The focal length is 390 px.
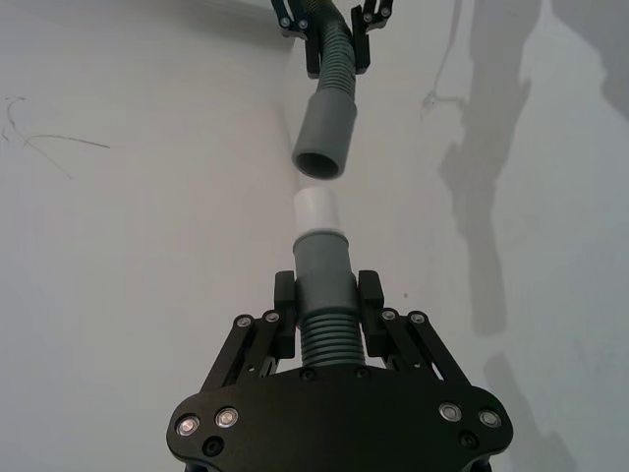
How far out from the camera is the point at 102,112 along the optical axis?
1.784 feet

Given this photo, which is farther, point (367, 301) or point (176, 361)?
point (176, 361)

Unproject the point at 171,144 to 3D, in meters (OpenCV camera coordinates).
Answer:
(-0.209, -0.138, 0.567)

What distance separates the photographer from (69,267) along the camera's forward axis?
459 millimetres

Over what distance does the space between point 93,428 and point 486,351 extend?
39.4 centimetres

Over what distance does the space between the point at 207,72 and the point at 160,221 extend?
27.3cm

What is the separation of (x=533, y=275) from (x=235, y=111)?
53.1 centimetres

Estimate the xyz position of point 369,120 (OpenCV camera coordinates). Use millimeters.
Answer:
(59, -125, 412)

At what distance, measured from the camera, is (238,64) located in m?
0.66

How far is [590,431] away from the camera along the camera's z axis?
172 mm

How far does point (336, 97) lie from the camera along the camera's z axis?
186 mm

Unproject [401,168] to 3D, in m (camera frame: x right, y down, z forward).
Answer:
(0.078, -0.061, 0.343)

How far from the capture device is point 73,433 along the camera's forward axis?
0.39 m

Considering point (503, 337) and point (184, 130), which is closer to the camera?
point (503, 337)

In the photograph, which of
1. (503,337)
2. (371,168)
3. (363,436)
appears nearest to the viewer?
(363,436)

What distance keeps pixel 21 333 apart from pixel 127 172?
0.23 metres

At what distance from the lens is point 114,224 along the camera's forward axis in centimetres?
49.9

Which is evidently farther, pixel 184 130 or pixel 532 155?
pixel 184 130

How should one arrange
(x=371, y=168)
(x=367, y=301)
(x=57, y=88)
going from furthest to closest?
1. (x=57, y=88)
2. (x=371, y=168)
3. (x=367, y=301)

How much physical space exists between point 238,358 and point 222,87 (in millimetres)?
592

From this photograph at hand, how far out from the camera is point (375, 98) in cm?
40.9

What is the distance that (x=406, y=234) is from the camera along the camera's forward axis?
1.039 feet

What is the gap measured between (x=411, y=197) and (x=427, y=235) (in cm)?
4.3
